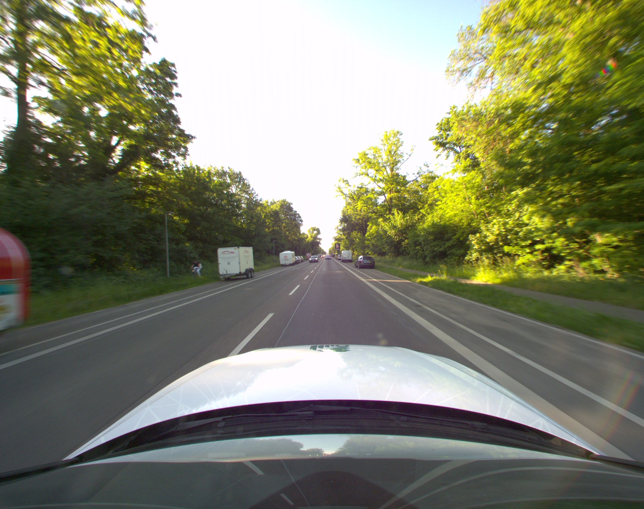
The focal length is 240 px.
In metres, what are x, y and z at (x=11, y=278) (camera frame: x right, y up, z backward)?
(-5.74, -0.45, -4.39)

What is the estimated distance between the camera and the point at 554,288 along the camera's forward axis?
9.46m

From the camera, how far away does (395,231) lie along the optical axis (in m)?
32.0

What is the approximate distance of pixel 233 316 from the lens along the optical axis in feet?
20.6

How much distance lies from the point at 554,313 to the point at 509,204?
44.9ft

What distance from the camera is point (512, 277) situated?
1222 centimetres

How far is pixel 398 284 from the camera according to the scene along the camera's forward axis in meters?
12.3

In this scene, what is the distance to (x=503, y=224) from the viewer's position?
54.4 feet

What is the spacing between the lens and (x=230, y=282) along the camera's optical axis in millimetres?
15325

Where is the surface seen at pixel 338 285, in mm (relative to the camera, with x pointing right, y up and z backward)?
(572, -1559, -11572)

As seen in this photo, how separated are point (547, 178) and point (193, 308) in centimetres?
1562

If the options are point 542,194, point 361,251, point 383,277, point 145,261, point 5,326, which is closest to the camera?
point 5,326

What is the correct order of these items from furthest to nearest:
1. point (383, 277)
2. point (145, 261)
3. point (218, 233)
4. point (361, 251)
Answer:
1. point (361, 251)
2. point (218, 233)
3. point (145, 261)
4. point (383, 277)

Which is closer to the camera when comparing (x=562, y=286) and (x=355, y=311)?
(x=355, y=311)

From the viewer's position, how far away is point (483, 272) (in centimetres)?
1386

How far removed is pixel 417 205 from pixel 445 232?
20672 millimetres

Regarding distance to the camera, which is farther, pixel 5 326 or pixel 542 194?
pixel 542 194

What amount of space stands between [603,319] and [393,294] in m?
5.25

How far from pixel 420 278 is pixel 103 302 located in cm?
1500

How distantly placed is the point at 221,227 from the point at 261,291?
81.2ft

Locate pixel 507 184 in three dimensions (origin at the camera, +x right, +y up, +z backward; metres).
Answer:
(9.01, 3.37, -11.97)

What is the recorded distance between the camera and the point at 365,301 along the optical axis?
25.3 feet

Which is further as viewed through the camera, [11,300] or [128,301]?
[128,301]
